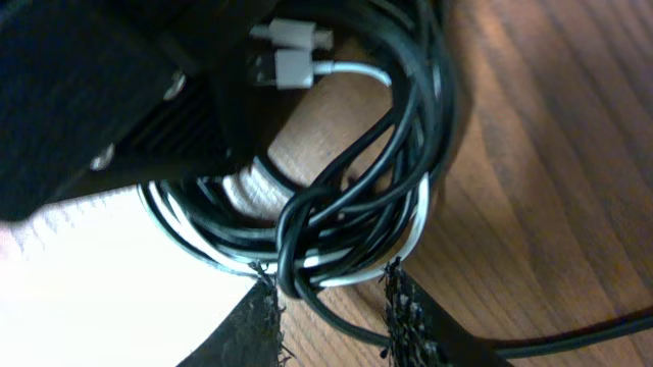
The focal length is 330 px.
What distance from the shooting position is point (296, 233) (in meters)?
0.117

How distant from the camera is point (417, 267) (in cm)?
13.5

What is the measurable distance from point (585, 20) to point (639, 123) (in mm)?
45

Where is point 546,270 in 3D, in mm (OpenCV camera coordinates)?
(89, 36, 132)

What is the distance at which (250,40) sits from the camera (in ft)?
0.414

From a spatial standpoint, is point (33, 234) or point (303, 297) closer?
point (303, 297)

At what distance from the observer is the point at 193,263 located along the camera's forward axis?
0.464 ft

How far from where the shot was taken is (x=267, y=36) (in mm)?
125

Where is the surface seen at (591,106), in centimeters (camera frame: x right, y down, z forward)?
(10.3, -2.9, 12.6)

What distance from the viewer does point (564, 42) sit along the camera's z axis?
12.6cm

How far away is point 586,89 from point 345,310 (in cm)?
12.9

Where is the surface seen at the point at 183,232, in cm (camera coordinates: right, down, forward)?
(-5.9, 2.1, 13.8)

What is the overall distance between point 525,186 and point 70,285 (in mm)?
198

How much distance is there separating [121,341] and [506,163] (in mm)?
180

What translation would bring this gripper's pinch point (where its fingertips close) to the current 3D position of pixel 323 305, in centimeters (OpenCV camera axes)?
(0.0, 1.4, 3.5)

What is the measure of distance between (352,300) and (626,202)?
0.114 m

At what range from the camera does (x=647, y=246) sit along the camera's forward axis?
0.128 meters

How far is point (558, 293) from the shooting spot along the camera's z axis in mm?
132

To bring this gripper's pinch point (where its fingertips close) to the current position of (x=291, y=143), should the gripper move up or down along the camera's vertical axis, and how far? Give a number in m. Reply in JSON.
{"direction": "up", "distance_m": 0.051}

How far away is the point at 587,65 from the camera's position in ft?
0.412

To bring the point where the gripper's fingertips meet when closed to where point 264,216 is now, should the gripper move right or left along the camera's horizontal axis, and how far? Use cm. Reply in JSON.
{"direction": "left", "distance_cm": 2.4}

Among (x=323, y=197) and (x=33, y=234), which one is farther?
(x=33, y=234)

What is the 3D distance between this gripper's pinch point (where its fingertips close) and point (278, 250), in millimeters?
32

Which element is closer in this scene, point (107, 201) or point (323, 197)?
point (323, 197)

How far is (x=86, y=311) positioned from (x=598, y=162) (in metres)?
0.223
